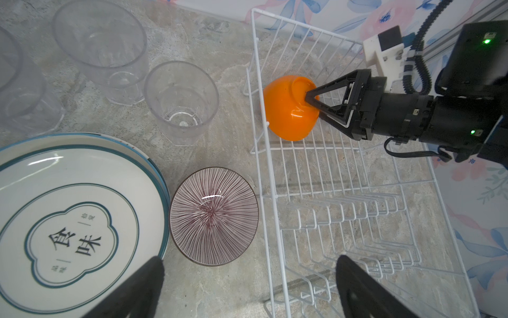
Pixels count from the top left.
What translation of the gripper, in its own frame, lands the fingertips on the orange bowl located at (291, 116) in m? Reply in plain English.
0.070m to the right, 0.024m up and 0.220m forward in the hand's frame.
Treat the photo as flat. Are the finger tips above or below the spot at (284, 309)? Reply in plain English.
In the photo, the finger tips are above the spot at (284, 309).
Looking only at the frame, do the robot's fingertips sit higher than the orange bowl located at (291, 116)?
No.
